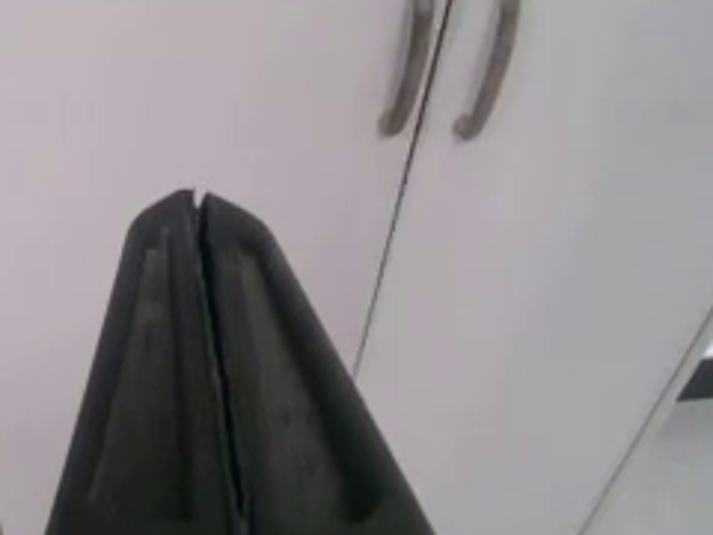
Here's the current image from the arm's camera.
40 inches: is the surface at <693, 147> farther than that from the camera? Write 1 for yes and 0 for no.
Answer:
0
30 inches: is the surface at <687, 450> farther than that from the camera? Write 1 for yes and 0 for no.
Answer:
1
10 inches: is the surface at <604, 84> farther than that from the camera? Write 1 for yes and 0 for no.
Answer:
1
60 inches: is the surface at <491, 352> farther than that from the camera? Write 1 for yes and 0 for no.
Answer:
0
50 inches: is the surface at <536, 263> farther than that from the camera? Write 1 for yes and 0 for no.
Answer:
0
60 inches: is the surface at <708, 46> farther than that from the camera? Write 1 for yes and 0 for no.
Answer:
0
